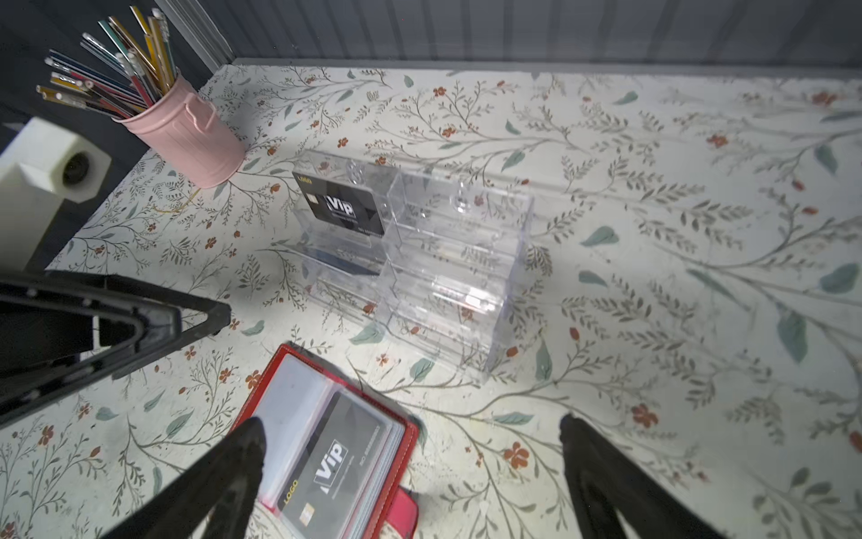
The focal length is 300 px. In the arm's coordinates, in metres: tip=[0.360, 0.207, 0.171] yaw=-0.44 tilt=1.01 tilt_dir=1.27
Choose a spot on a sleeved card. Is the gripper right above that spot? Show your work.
Sleeved card: at (336, 456)
Spot straight below the gripper: (466, 448)
Gap right in the image ≈ -0.098 m
Gap up in the image ≈ -0.005 m
Image right, in the arm's axes = (cos(yaw), sin(yaw)) = (cos(-0.44), sin(-0.44)) = (0.905, -0.426)
Image up, in the arm's axes = (-sin(yaw), cos(yaw)) = (0.426, 0.905)
Move = gap right * image right + gap up * image up = -0.098 * (0.905, -0.426) + (-0.005) * (0.426, 0.905) = (-0.091, 0.037) m
New position = tip + move = (0.360, 0.207) + (-0.091, 0.037) = (0.269, 0.244) m
Length of the move = sqrt((-0.091)^2 + 0.037^2) = 0.098 m
Lined up (within 0.02 m)? 0.098 >= 0.02, so no
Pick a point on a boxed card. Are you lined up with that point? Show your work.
Boxed card: at (344, 208)
Spot straight below the gripper: (466, 448)
Gap right in the image ≈ -0.083 m
Gap up in the image ≈ 0.165 m
Image right, in the arm's axes = (cos(yaw), sin(yaw)) = (cos(-0.44), sin(-0.44)) = (0.905, -0.426)
Image up, in the arm's axes = (-sin(yaw), cos(yaw)) = (0.426, 0.905)
Move = gap right * image right + gap up * image up = -0.083 * (0.905, -0.426) + 0.165 * (0.426, 0.905) = (-0.005, 0.185) m
New position = tip + move = (0.360, 0.207) + (-0.005, 0.185) = (0.355, 0.392) m
Length of the move = sqrt((-0.005)^2 + 0.185^2) = 0.185 m
Lined up (within 0.02 m)? 0.185 >= 0.02, so no
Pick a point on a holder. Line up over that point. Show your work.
Holder: at (279, 373)
Spot straight below the gripper: (466, 448)
Gap right in the image ≈ -0.166 m
Gap up in the image ≈ 0.057 m
Image right, in the arm's axes = (cos(yaw), sin(yaw)) = (cos(-0.44), sin(-0.44)) = (0.905, -0.426)
Image up, in the arm's axes = (-sin(yaw), cos(yaw)) = (0.426, 0.905)
Move = gap right * image right + gap up * image up = -0.166 * (0.905, -0.426) + 0.057 * (0.426, 0.905) = (-0.126, 0.122) m
New position = tip + move = (0.360, 0.207) + (-0.126, 0.122) = (0.234, 0.329) m
Length of the move = sqrt((-0.126)^2 + 0.122^2) = 0.175 m
Lined up before the move (within 0.02 m)? 0.175 >= 0.02, so no
